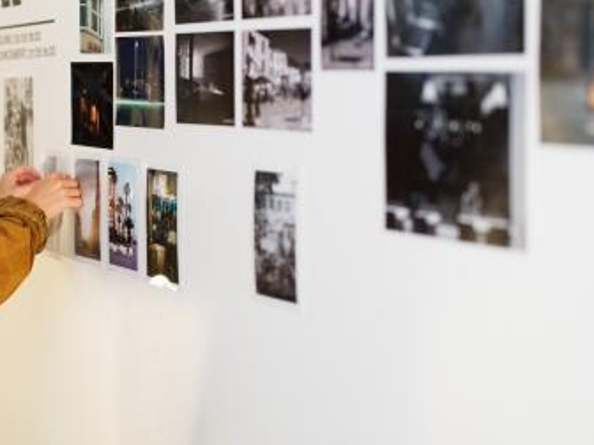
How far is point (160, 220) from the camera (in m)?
2.262
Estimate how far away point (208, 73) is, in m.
2.076
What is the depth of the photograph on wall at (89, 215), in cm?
253.3
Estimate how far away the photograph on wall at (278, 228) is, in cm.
193.4
